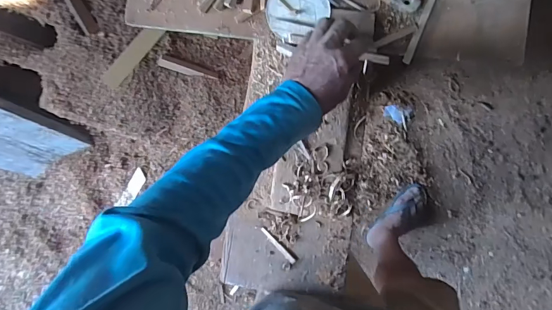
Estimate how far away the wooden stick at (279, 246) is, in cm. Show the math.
Endpoints: (261, 227), (296, 262)
Physical span ≈ 7.9 cm
Apparent span = √((296 − 261)² + (262 − 227)²) = 49 px
Focal length ≈ 360 px
Distance from the camera = focal length × physical span / apparent span = 360 × 7.9 / 49 = 58.0 cm
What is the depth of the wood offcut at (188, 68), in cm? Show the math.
Endpoints: (158, 58), (219, 78)
Physical span ≈ 18.0 cm
Apparent span = √((219 − 158)² + (78 − 58)²) = 64 px
Distance from the camera = focal length × physical span / apparent span = 360 × 18.0 / 64 = 101.2 cm
